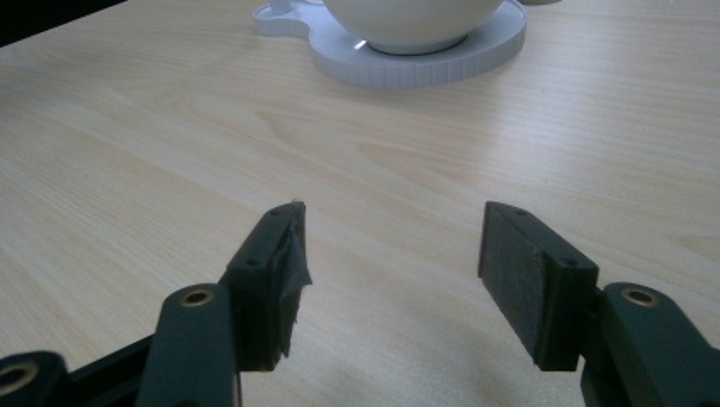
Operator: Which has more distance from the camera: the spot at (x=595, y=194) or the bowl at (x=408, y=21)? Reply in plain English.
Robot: The bowl at (x=408, y=21), by depth.
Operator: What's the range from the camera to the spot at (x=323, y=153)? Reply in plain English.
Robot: Approximately 210 millimetres.
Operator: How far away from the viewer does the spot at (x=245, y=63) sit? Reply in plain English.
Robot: It's 312 millimetres away.
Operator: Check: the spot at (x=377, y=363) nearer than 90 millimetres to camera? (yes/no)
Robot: no
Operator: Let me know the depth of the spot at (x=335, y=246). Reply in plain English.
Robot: Approximately 162 millimetres.
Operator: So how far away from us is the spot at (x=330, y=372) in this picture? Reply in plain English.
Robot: Looks like 125 millimetres.
